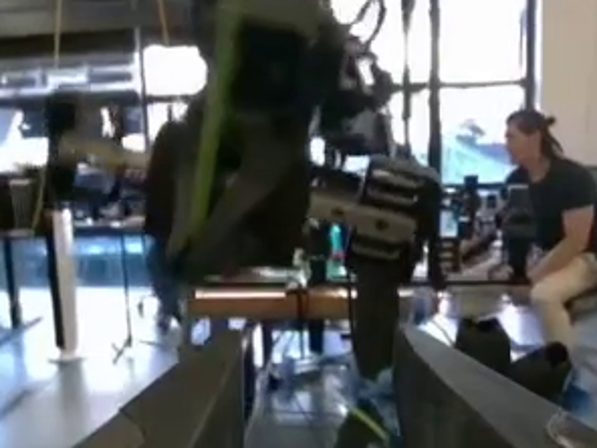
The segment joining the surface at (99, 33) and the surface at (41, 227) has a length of 4.9 feet.
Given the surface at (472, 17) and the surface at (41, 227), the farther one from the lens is the surface at (472, 17).
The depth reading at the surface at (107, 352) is 12.7 feet.
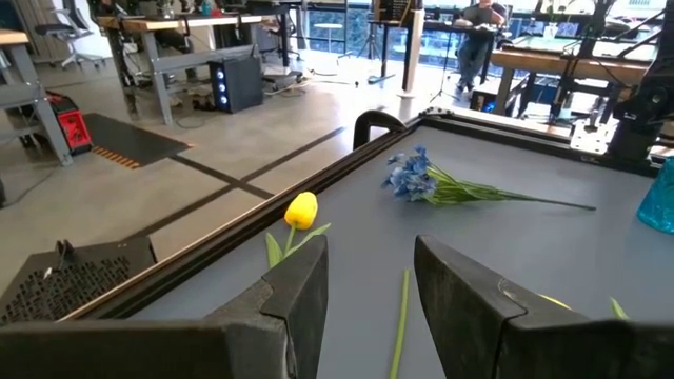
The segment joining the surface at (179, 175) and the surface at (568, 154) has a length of 7.2 feet.
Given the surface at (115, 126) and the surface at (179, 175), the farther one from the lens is the surface at (115, 126).
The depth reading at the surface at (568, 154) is 2.0 feet.
